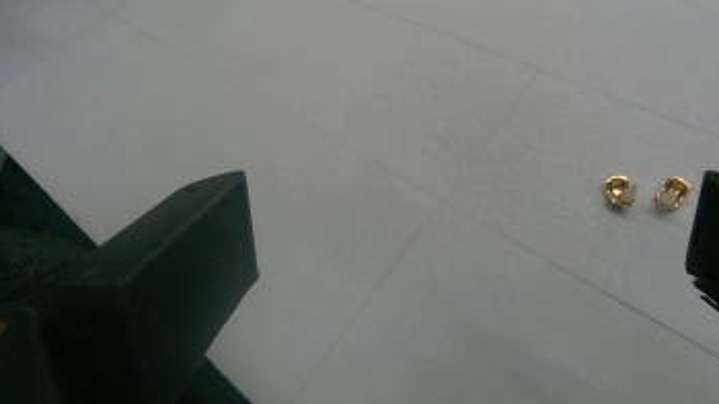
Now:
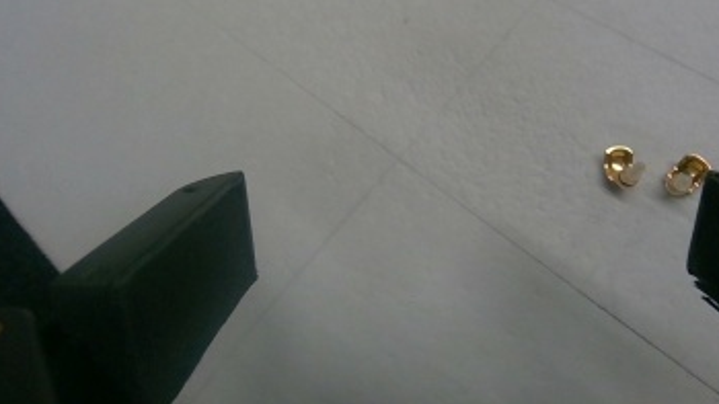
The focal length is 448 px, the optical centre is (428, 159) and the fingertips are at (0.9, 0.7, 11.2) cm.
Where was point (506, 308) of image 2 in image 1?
[544, 310]
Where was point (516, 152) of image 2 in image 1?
[535, 188]
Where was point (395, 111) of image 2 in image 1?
[435, 165]
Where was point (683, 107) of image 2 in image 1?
[661, 143]
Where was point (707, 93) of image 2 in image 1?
[678, 131]
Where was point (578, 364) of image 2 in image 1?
[608, 349]
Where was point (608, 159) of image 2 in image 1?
[608, 187]
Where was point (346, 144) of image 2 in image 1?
[398, 193]
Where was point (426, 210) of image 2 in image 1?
[469, 239]
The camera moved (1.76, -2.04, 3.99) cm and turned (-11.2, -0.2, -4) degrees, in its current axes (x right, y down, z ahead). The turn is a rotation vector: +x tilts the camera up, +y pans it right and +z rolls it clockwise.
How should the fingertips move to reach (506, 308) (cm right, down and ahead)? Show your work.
In image 1: (544, 310)
Lens distortion: small
With the camera's turn undone = (544, 310) rotated by (11.2, 0.2, 4) degrees = (533, 225)
Shift in y = 225 - 308 = -83 px
Pixels from centre = 225 - 159 = 66 px
Depth = (focal length · move down - pixels from centre · move ahead) / shift = (448 · (-2.04) - 66 · 3.99) / (-83) = (-913.92 - 263.34) / (-83) = -1177.26 / (-83) = 14.2 cm
Right of the camera = (x - centre x) · depth / focal length = (506 - 428) · 14.2 / 448 = 2.5 cm
Down from the camera = (y - centre y) · depth / focal length = (308 - 159) · 14.2 / 448 = 4.7 cm
Offset = (right, down, depth) - fingertips = (2.5, 4.7, 14.2) - (0.9, 0.7, 11.2) = (1.6, 4.0, 3.0) cm
Between the fingers? no
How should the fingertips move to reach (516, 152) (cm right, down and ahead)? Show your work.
In image 1: (535, 188)
Lens distortion: small
With the camera's turn undone = (535, 188) rotated by (11.2, 0.2, 4) degrees = (538, 108)
Shift in y = 108 - 152 = -44 px
Pixels from centre = 108 - 159 = -51 px
Depth = (focal length · move down - pixels from centre · move ahead) / shift = (448 · (-2.04) - (-51) · 3.99) / (-44) = (-913.92 - (-203.49)) / (-44) = -710.43 / (-44) = 16.1 cm
Right of the camera = (x - centre x) · depth / focal length = (516 - 428) · 16.1 / 448 = 3.2 cm
Down from the camera = (y - centre y) · depth / focal length = (152 - 159) · 16.1 / 448 = -0.3 cm
Offset = (right, down, depth) - fingertips = (3.2, -0.3, 16.1) - (0.9, 0.7, 11.2) = (2.3, -1.0, 4.9) cm
Between the fingers? no
